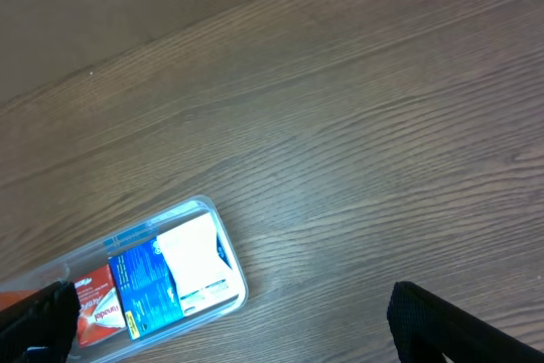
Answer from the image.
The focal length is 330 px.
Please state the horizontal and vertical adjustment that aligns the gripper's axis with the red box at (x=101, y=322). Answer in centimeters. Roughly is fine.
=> Move 17 cm to the left and 28 cm down.
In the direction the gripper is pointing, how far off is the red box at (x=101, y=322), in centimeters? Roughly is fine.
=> 24 cm.
